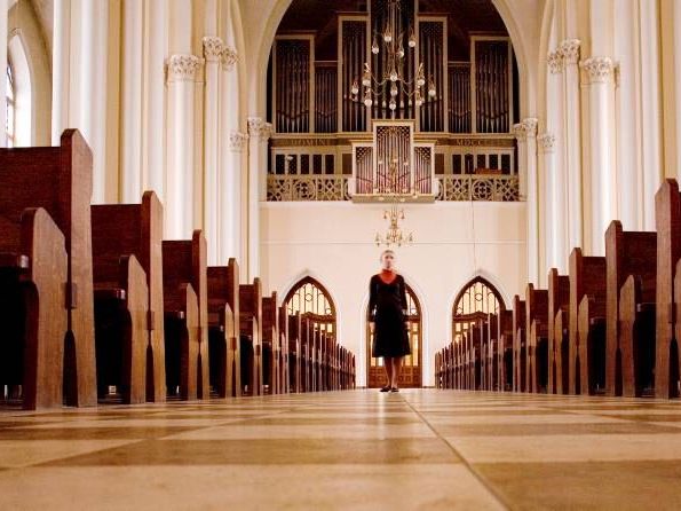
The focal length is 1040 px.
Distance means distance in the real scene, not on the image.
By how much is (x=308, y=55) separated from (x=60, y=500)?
1049 inches

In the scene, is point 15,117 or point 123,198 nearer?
point 123,198

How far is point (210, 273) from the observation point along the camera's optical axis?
9677mm

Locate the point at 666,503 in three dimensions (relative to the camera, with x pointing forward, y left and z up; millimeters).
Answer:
(829, -261, -199)

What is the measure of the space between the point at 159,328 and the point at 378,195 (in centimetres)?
1915

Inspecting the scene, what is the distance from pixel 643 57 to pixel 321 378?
28.4 ft

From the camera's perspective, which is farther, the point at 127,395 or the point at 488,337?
the point at 488,337

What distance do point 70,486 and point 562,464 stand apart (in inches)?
21.1

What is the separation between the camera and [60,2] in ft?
36.3

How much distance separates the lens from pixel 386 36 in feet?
80.0

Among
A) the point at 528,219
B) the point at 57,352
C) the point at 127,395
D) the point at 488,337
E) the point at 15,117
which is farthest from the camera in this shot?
the point at 528,219

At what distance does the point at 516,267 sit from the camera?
25206 millimetres

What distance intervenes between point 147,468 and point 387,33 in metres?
24.5

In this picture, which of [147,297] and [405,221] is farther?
[405,221]

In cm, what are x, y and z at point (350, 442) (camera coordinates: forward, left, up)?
(166, -2, -30)

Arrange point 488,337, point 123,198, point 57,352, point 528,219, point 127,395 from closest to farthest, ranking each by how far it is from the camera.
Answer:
point 57,352, point 127,395, point 123,198, point 488,337, point 528,219

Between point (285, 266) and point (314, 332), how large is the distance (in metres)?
8.12

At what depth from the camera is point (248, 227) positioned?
24117mm

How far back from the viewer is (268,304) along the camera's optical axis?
12823 millimetres

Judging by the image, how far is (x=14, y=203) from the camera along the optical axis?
15.4ft

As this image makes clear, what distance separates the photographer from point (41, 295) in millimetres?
4196

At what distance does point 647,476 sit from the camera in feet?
3.43

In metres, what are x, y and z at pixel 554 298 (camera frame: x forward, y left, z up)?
(9.96, -2.06, -0.41)
